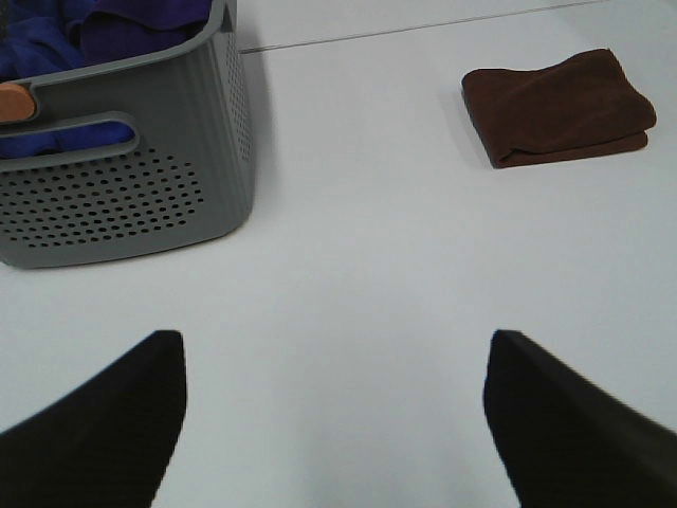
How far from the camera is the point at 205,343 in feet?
1.368

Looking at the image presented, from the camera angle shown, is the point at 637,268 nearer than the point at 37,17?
Yes

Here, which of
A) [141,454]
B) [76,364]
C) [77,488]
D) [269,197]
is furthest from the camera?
[269,197]

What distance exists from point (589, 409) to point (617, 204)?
1.519 feet

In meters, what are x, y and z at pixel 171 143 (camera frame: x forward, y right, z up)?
(0.389, -0.122, 0.065)

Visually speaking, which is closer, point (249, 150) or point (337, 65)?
point (249, 150)

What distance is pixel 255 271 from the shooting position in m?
0.463

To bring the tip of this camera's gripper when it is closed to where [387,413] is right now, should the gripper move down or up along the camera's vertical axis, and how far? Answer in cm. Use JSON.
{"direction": "down", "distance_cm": 9.7}

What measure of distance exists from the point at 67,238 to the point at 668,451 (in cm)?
46.0

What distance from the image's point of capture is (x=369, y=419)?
36.9cm

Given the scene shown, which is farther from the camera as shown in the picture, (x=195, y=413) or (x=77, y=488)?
(x=195, y=413)

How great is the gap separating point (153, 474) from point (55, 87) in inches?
11.90

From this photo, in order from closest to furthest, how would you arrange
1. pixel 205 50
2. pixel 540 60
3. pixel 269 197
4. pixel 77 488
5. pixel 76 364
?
pixel 77 488, pixel 205 50, pixel 76 364, pixel 269 197, pixel 540 60

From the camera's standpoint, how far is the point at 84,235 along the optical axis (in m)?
0.442

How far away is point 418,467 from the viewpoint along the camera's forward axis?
0.346m

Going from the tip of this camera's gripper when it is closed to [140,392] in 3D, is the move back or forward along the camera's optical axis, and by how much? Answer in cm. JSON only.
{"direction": "back", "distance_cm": 2.7}

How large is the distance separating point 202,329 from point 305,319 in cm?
8.4

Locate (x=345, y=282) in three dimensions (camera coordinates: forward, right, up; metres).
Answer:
(0.449, 0.008, -0.044)

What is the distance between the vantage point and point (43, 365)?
41.2 cm

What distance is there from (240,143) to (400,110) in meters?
0.219

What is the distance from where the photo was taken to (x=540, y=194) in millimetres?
504

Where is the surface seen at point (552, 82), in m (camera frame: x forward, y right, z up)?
(0.587, 0.241, 0.166)

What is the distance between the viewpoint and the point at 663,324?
0.405 m

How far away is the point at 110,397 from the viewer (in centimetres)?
8.6

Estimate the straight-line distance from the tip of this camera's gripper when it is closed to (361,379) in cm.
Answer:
28.0

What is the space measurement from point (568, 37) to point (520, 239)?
0.365 meters

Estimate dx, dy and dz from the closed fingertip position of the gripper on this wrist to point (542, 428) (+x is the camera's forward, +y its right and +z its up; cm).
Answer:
(-2.6, 3.7, -0.4)
